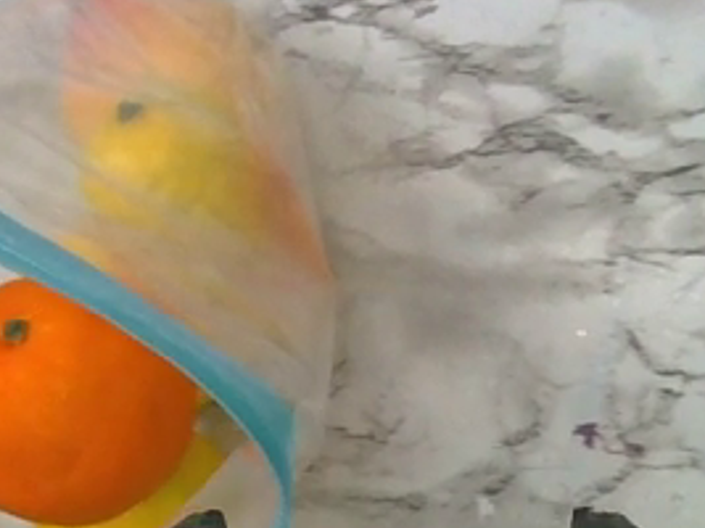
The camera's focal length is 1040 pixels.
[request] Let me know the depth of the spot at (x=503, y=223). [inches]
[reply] I'd estimate 14.6 inches.
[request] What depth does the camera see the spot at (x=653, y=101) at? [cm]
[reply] Close to 35.1 centimeters.
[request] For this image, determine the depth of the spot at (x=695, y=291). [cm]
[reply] About 33.7 centimeters.
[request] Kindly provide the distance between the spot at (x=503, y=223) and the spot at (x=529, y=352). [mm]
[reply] Approximately 47 millimeters.
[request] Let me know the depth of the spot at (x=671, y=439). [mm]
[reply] Estimated at 334 millimeters.
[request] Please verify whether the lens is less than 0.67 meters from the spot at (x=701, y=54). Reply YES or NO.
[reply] YES.
